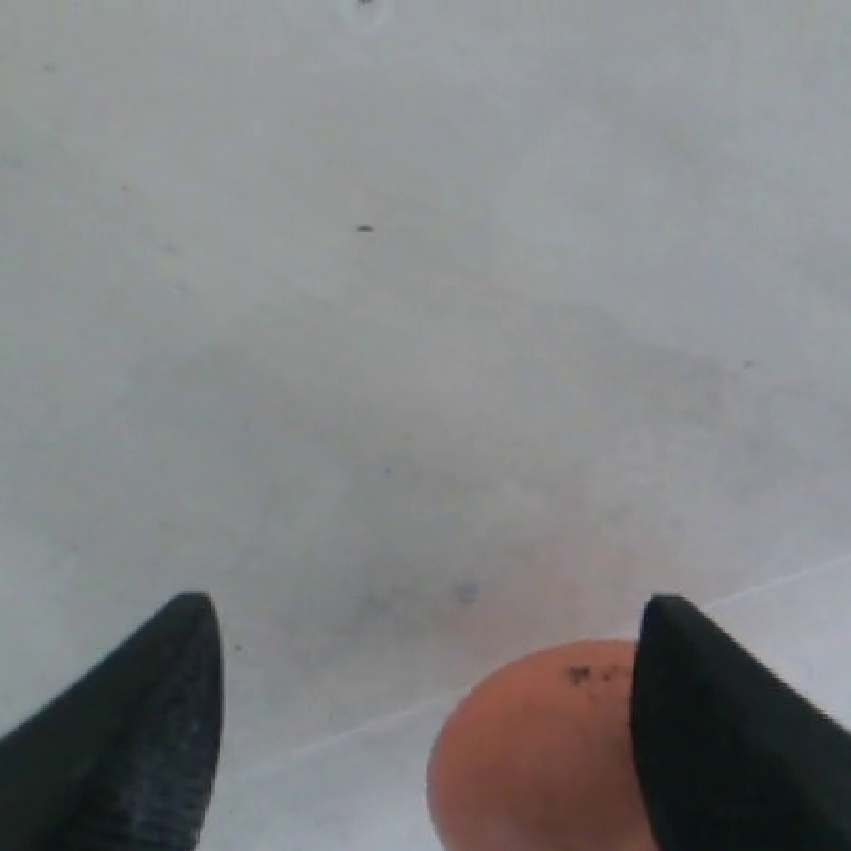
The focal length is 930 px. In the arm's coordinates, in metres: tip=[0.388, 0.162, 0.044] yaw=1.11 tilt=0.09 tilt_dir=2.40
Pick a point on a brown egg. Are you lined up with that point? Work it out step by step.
Brown egg: at (535, 795)
Where the gripper would land: (425, 530)
Offset right in the picture ~ 0.013 m
Offset up in the picture ~ -0.017 m
Picture right, in the arm's axes = (cos(yaw), sin(yaw)) = (cos(1.11), sin(1.11)) = (0.445, 0.896)
Picture up, in the arm's axes = (-sin(yaw), cos(yaw)) = (-0.896, 0.445)
Move = offset right * picture right + offset up * picture up = 0.013 * (0.445, 0.896) + (-0.017) * (-0.896, 0.445) = (0.021, 0.004) m
New position = tip + move = (0.388, 0.162) + (0.021, 0.004) = (0.409, 0.166) m
Length of the move = sqrt(0.021**2 + 0.004**2) = 0.021 m
Lined up (within 0.02 m)? 0.021 >= 0.02, so no
